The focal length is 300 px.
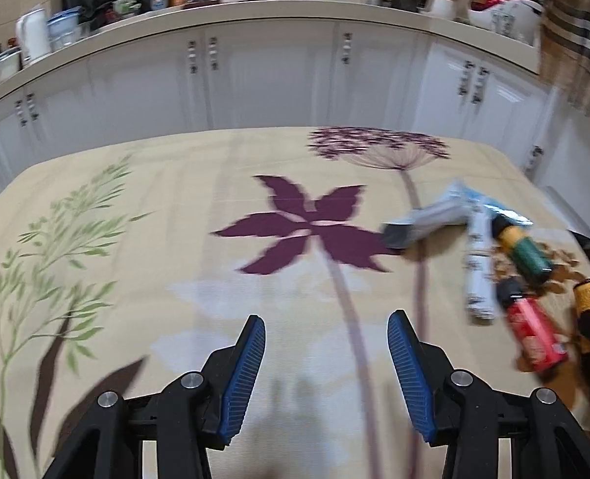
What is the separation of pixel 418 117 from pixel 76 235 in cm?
116.5

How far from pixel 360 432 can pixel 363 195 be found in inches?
7.38

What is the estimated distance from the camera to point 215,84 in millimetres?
902

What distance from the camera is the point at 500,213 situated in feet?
0.685

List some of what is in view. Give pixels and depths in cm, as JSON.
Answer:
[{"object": "red bottle", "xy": [531, 330], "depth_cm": 13.4}, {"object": "flowered tablecloth", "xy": [126, 262], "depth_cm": 20.1}]

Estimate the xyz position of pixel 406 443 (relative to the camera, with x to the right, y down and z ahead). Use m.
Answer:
(0.052, 0.100, 0.115)

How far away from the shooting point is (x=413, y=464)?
106 mm

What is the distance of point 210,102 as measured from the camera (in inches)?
37.19

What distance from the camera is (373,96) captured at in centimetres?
100.7

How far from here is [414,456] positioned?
0.358 feet

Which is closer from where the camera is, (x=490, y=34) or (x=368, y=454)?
(x=368, y=454)

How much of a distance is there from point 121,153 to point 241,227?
23.6cm

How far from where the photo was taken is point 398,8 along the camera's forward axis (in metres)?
1.043

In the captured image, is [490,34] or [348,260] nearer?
[348,260]

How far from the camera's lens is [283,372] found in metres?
0.146

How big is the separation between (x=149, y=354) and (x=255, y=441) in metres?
0.078

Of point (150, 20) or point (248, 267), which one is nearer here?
point (248, 267)

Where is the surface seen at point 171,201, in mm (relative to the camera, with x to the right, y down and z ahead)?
(-111, -34, 250)
